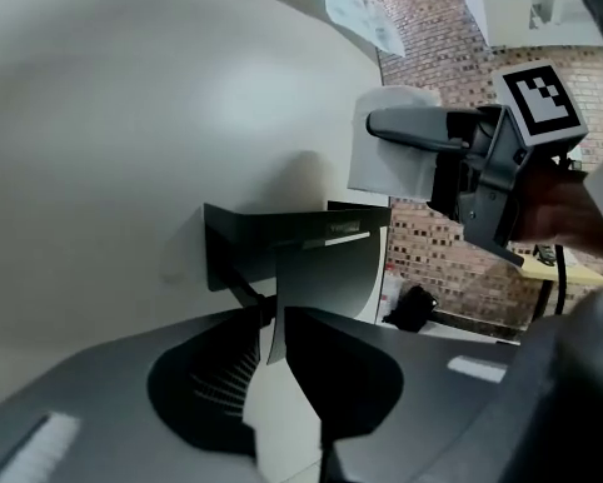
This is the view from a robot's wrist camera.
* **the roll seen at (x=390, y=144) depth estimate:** 166 mm
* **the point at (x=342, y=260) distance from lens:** 159 mm
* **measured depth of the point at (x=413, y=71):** 1694 mm
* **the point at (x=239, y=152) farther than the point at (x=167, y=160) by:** 45 mm
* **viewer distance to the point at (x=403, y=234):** 2502 mm
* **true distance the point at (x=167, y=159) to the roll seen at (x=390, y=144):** 218 mm
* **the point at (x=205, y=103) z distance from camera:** 149 mm
